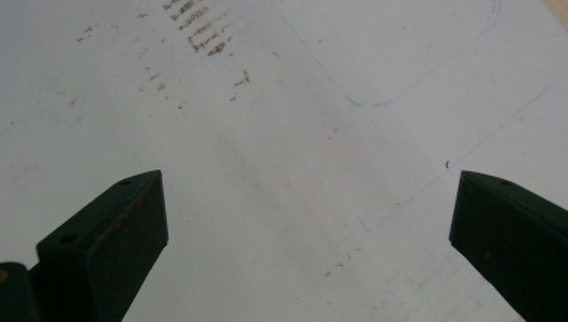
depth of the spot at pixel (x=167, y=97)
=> 24.9 cm.
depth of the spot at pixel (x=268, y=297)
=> 23.5 cm.
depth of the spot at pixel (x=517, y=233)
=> 7.4 cm.
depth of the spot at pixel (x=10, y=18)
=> 24.8 cm.
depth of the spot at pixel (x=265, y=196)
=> 24.5 cm.
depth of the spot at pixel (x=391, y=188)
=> 25.4 cm.
